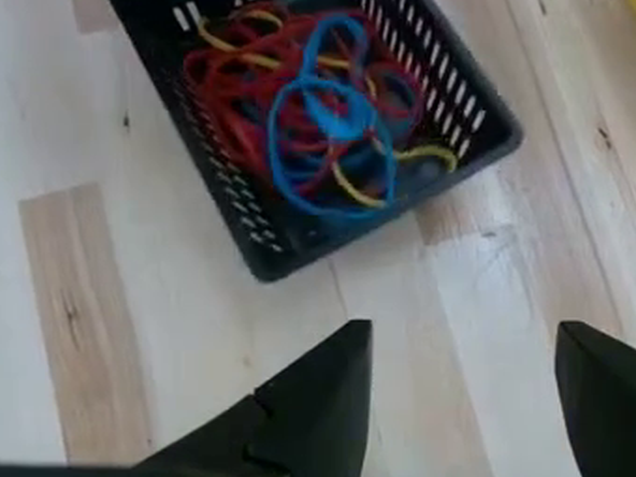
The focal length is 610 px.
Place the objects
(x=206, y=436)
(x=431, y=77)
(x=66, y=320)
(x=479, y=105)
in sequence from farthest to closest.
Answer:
(x=66, y=320), (x=431, y=77), (x=479, y=105), (x=206, y=436)

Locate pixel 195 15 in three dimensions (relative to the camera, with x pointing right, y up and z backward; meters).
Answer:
(-0.057, 0.106, -0.301)

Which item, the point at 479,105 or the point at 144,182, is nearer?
the point at 479,105

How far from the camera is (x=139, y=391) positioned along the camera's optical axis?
285 millimetres

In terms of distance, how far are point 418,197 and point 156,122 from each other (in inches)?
5.41

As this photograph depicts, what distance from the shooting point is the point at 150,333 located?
0.29 meters

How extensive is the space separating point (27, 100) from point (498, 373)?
260mm

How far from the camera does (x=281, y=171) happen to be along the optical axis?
28.9 cm

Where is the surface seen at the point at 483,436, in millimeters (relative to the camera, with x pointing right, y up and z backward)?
(75, -90, -267)

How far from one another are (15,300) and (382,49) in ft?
0.68

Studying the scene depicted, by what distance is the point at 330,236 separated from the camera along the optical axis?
285 mm

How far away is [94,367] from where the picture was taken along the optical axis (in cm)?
28.9

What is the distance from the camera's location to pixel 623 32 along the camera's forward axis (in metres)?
0.29

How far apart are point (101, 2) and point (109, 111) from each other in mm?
58

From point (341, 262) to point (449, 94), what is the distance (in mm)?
92

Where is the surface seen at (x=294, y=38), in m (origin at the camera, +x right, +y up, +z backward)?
(-0.010, 0.098, -0.301)

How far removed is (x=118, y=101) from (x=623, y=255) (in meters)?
0.26

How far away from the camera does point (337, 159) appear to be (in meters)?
0.29

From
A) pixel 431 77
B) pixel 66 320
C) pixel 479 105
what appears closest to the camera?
pixel 479 105

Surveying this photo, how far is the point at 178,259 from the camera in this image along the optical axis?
0.29 metres

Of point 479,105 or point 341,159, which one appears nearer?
point 479,105

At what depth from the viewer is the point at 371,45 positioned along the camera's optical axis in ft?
0.98

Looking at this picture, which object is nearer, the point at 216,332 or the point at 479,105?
the point at 479,105
